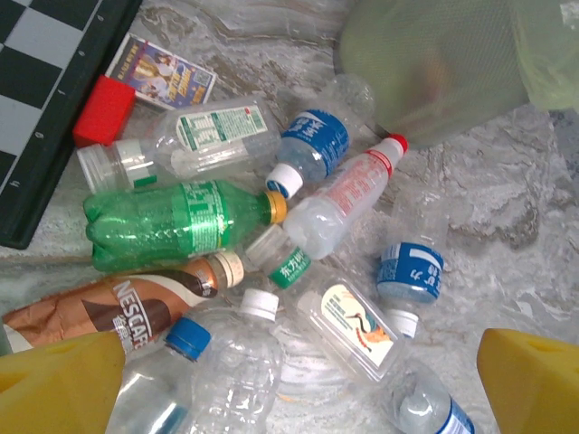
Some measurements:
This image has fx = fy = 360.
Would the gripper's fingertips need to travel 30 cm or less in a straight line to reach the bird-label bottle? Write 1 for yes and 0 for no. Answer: 1
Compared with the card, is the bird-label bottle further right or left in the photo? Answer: right
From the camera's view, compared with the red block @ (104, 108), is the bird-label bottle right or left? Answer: right
